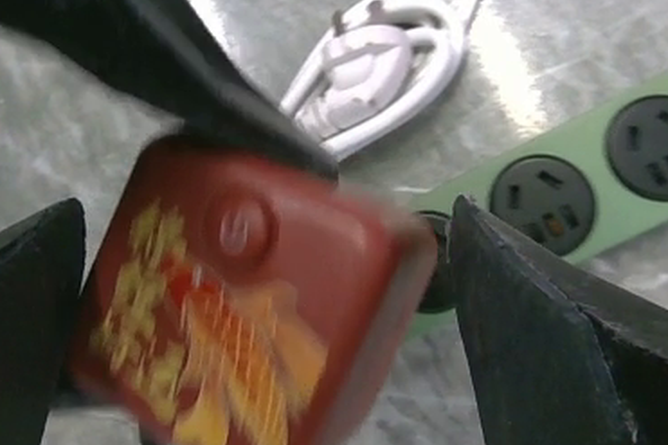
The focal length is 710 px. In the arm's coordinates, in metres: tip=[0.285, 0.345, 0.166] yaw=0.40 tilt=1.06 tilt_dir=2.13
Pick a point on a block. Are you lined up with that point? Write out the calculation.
Block: pixel (242, 332)
Going straight down, the gripper lands at: (263, 217)
Error right in the image ≈ 0.002 m
Error up in the image ≈ -0.020 m
Image right, in the arm's axes = (cos(yaw), sin(yaw)) = (cos(0.40), sin(0.40)) = (0.921, 0.389)
Image up, in the arm's axes = (-sin(yaw), cos(yaw)) = (-0.389, 0.921)
Move = error right × image right + error up × image up = 0.002 × (0.921, 0.389) + (-0.020) × (-0.389, 0.921) = (0.010, -0.018) m
Target = tip + move = (0.285, 0.345) + (0.010, -0.018) = (0.295, 0.327) m
Length of the move = √(0.010² + (-0.018)²) = 0.021 m
Lined up (within 0.02 m)? 0.021 ≥ 0.02, so no
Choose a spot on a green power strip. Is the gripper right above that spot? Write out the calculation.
Green power strip: pixel (654, 154)
Going straight down, the gripper lands at: (263, 217)
Error right in the image ≈ 0.101 m
Error up in the image ≈ 0.026 m
Image right, in the arm's axes = (cos(yaw), sin(yaw)) = (cos(0.40), sin(0.40)) = (0.921, 0.389)
Image up, in the arm's axes = (-sin(yaw), cos(yaw)) = (-0.389, 0.921)
Move = error right × image right + error up × image up = 0.101 × (0.921, 0.389) + 0.026 × (-0.389, 0.921) = (0.083, 0.063) m
Target = tip + move = (0.285, 0.345) + (0.083, 0.063) = (0.368, 0.408) m
Length of the move = √(0.083² + 0.063²) = 0.104 m
Lined up (within 0.02 m)? 0.104 ≥ 0.02, so no
